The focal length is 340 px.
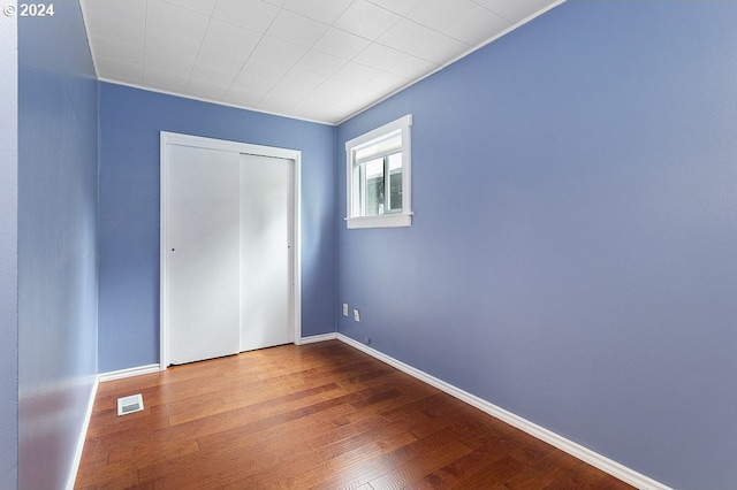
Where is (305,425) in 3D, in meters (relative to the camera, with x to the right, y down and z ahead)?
(-0.41, 1.18, 2.24)

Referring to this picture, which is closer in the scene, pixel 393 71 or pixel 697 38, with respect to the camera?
pixel 697 38

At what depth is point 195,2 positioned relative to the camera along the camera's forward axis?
1954mm

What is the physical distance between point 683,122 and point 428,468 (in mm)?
2067

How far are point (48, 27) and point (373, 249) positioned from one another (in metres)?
2.73

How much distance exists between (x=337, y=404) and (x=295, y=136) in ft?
9.37

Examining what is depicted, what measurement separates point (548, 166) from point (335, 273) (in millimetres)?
2727

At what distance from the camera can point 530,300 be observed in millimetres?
2137

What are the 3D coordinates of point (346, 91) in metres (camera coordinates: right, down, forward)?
(-0.21, -1.43, 3.19)

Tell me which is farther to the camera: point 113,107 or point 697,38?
point 113,107

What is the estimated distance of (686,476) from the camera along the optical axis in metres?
1.53

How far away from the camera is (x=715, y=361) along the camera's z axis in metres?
1.46

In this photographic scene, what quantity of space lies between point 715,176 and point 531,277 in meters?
0.96

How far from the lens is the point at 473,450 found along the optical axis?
77.0 inches

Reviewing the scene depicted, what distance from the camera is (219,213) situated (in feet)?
11.5

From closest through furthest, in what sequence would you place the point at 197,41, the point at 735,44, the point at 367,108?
the point at 735,44 → the point at 197,41 → the point at 367,108

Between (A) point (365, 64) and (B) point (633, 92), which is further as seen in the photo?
(A) point (365, 64)

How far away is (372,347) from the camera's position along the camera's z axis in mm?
3576

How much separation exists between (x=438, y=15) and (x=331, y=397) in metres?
2.71

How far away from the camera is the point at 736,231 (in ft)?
4.60

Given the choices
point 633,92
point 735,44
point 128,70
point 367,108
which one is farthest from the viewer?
point 367,108

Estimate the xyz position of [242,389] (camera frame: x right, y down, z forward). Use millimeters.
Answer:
(-1019, 1167, 2768)

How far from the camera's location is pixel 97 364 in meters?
2.91
